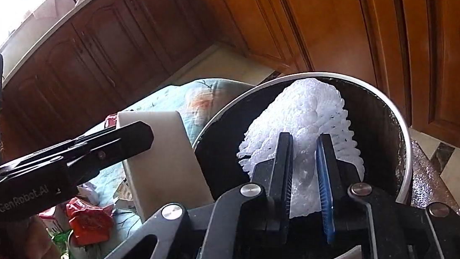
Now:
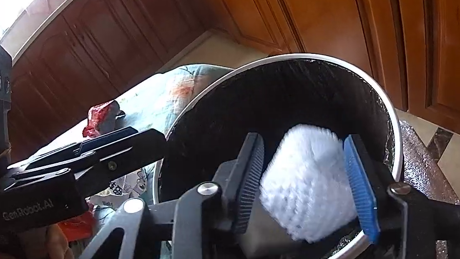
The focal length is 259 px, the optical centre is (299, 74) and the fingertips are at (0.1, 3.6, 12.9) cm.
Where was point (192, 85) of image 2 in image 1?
[211, 98]
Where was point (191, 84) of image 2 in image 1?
[210, 97]
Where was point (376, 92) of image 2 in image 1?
[389, 108]
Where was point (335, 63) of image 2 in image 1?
[351, 81]
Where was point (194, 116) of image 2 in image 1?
[219, 127]
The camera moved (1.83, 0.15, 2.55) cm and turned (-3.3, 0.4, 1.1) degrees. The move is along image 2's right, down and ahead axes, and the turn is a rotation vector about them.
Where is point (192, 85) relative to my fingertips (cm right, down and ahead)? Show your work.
In image 1: (211, 98)
Lens distortion: too large to triangulate
Depth by eye ≈ 34.5 cm
Right of the camera ≈ -15.2 cm
Down from the camera ≈ 1.5 cm
Offset = (right, down, depth) − fingertips = (-15.2, 1.5, 34.5) − (0.1, 3.6, 12.9) = (-15.3, -2.1, 21.6) cm
Is that point where the fingertips would close? no
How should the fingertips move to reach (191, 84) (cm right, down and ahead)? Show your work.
In image 1: (210, 97)
Lens distortion: too large to triangulate
Depth by eye ≈ 34.5 cm
Right of the camera ≈ -15.4 cm
Down from the camera ≈ 1.4 cm
Offset = (right, down, depth) − fingertips = (-15.4, 1.4, 34.5) − (0.1, 3.6, 12.9) = (-15.5, -2.2, 21.6) cm
Is that point where the fingertips would close? no
